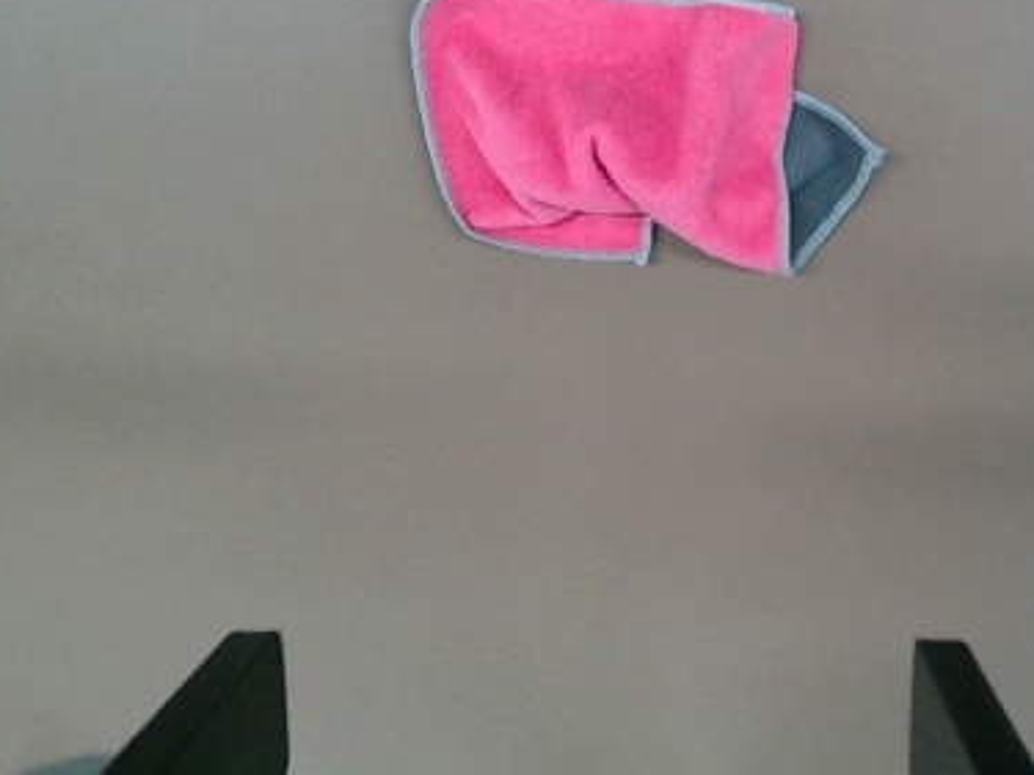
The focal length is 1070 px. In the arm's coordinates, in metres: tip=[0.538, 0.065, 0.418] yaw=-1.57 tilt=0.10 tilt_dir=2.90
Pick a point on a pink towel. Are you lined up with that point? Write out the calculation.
Pink towel: pixel (591, 114)
Where the gripper would land: (669, 223)
Offset right in the picture ≈ -0.039 m
Offset up in the picture ≈ 0.057 m
Picture right, in the arm's axes = (cos(yaw), sin(yaw)) = (cos(-1.57), sin(-1.57)) = (0.001, -1.000)
Picture up, in the arm's axes = (-sin(yaw), cos(yaw)) = (1.000, 0.001)
Move = offset right * picture right + offset up * picture up = -0.039 * (0.001, -1.000) + 0.057 * (1.000, 0.001) = (0.057, 0.039) m
Goal = tip + move = (0.538, 0.065) + (0.057, 0.039) = (0.595, 0.104) m
Distance to move = sqrt(0.057^2 + 0.039^2) = 0.069 m
Lined up (within 0.02 m)? 0.069 >= 0.02, so no
